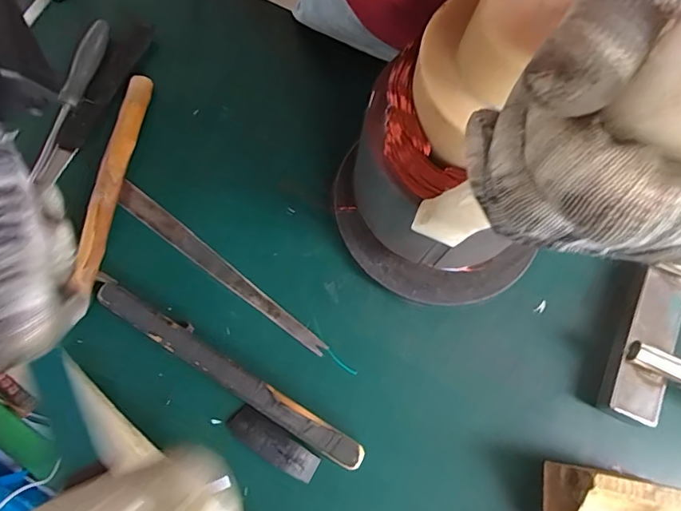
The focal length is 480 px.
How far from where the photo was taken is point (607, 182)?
0.360ft

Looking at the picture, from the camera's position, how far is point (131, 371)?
404 millimetres

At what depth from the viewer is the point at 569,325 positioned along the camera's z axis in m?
0.452

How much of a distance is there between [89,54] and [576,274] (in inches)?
20.57

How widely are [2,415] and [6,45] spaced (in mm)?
301

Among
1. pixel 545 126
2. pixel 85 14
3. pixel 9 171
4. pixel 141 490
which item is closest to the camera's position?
pixel 545 126

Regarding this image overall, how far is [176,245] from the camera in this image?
1.455 feet

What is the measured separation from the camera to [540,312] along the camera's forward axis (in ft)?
1.498

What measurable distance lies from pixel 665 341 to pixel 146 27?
58.5 centimetres

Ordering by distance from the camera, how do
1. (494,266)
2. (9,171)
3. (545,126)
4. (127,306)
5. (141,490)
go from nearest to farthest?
(545,126), (141,490), (9,171), (127,306), (494,266)

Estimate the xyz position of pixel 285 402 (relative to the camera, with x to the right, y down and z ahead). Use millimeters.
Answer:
(-46, 122, 395)

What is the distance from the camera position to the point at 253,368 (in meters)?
0.412

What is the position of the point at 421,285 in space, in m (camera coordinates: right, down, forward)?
(0.072, 0.027, 0.440)

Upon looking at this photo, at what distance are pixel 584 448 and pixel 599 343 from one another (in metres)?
0.093

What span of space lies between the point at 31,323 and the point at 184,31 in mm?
450

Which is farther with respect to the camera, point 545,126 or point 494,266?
point 494,266

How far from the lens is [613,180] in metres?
0.109

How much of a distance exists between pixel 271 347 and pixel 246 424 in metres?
0.068

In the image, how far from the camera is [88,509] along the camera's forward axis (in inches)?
5.83

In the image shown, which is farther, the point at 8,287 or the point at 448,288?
the point at 448,288

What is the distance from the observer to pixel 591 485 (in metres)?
0.355

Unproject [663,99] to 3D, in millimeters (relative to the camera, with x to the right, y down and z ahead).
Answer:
(66, -32, 102)

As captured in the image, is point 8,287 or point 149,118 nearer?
point 8,287
